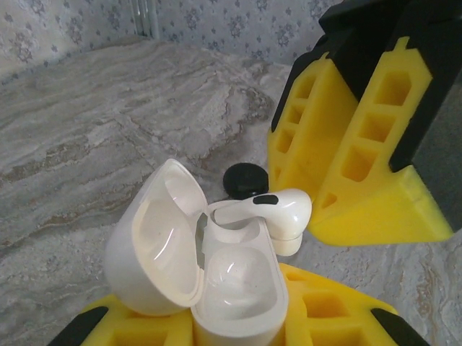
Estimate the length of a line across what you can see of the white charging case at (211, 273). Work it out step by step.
Physical size ≈ 4.0 cm
Opposite edges: (123, 214), (283, 322)
Size in the image = √((283 − 123)² + (322 − 214)²) = 193 px
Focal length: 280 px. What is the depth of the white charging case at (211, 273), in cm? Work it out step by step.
Distance = focal length × physical size ÷ size in the image = 280 × 4.0 ÷ 193 = 5.8 cm
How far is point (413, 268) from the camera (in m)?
0.248
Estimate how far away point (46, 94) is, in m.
0.435
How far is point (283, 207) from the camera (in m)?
0.078
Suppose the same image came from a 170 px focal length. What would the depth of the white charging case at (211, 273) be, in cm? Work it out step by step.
Distance = focal length × physical size ÷ size in the image = 170 × 4.0 ÷ 193 = 3.5 cm
